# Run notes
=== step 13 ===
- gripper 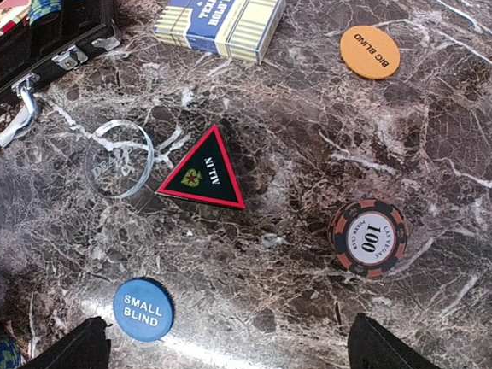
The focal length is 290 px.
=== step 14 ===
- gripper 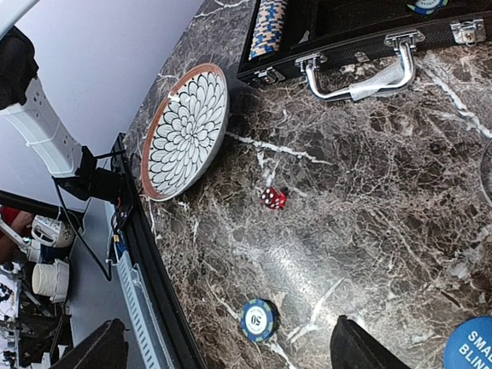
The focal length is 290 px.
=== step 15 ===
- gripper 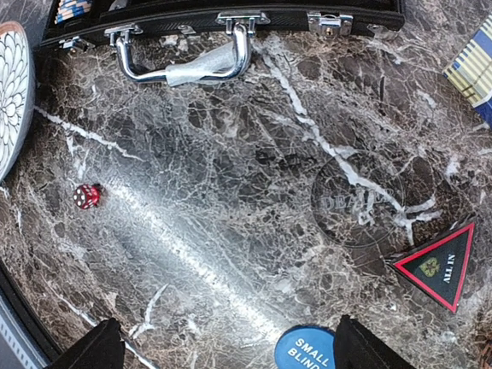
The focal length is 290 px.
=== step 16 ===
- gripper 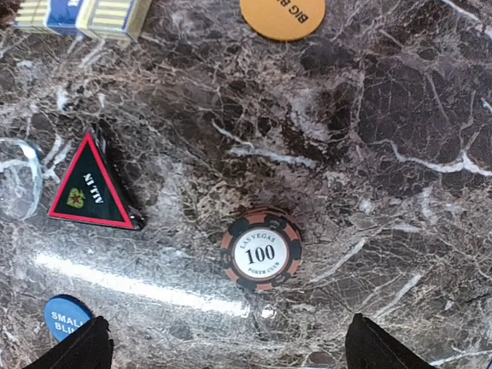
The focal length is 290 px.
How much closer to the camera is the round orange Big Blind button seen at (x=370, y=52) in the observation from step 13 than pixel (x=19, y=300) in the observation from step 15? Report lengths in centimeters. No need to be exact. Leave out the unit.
7
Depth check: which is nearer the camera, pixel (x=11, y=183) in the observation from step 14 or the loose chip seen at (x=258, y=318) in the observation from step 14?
loose chip seen at (x=258, y=318) in the observation from step 14
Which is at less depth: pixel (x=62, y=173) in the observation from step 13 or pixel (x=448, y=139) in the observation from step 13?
pixel (x=448, y=139) in the observation from step 13
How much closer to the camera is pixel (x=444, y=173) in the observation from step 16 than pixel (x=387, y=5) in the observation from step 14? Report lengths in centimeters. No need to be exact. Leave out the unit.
7
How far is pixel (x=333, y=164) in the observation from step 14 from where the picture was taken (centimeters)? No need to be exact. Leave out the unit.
24
